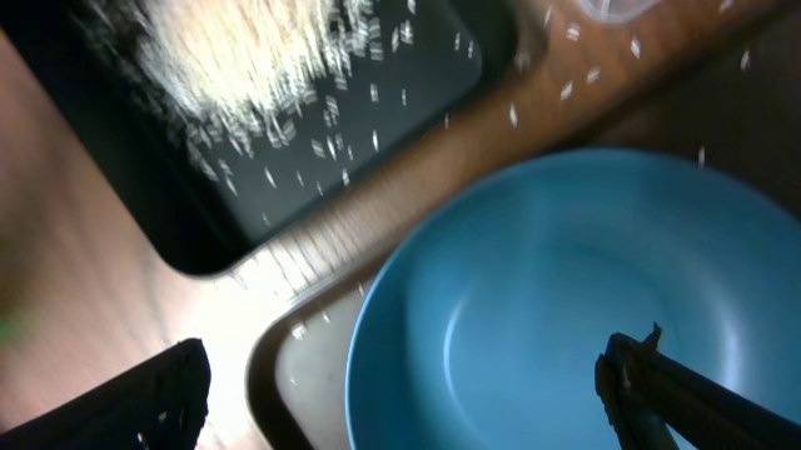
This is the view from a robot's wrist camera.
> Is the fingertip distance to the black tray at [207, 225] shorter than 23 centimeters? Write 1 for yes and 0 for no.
1
